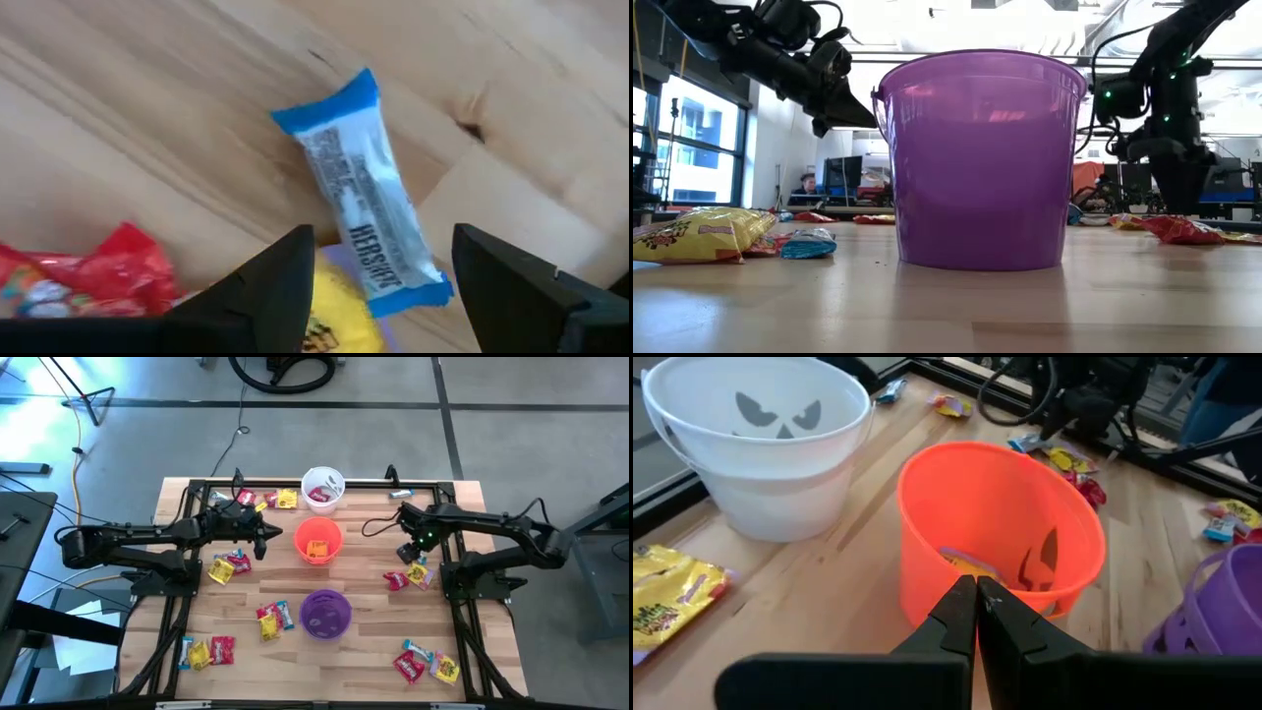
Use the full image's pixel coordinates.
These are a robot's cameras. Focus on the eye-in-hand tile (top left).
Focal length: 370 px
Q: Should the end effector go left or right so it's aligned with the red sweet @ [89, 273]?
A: Left.
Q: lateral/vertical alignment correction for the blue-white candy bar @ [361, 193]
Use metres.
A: 0.008 meters to the left, then 0.009 meters up.
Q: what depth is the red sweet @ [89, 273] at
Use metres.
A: Roughly 0.126 meters.
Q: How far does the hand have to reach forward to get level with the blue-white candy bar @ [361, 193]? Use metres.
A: Roughly 0.013 meters.
